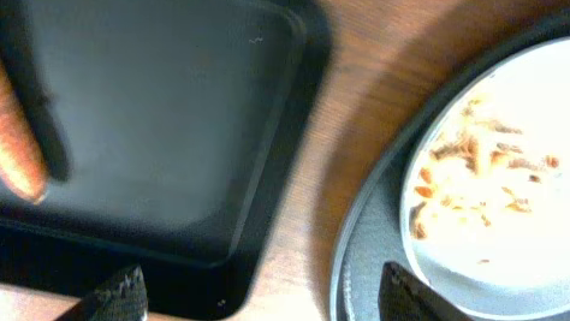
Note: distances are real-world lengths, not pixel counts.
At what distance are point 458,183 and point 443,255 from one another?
0.193 feet

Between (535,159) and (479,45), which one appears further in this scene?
(535,159)

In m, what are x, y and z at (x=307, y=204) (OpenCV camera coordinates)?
(0.014, 0.028, 0.252)

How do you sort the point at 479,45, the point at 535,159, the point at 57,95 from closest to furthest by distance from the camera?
the point at 57,95
the point at 479,45
the point at 535,159

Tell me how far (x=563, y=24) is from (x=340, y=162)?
5.74 inches

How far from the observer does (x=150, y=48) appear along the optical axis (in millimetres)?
204

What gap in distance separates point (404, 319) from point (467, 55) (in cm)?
19.3

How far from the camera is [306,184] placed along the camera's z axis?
24.7 centimetres

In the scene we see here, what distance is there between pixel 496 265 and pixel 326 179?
14.1 cm

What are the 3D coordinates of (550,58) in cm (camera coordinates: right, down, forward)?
(14.5, -5.6, 21.8)

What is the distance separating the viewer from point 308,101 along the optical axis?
0.20m

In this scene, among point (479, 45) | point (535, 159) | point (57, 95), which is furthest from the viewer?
point (535, 159)

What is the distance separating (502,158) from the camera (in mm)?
245

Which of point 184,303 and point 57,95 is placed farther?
point 184,303

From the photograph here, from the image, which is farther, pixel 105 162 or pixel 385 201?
pixel 385 201

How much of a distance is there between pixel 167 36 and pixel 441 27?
152 mm

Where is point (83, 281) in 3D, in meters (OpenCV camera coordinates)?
(-0.115, 0.070, 0.219)

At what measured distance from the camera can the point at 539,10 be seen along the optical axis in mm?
226

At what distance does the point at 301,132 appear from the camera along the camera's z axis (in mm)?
197

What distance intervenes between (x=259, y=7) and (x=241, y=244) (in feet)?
0.47

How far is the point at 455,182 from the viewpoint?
0.774ft

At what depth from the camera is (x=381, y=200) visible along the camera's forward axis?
252mm

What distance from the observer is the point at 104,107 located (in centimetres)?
21.2
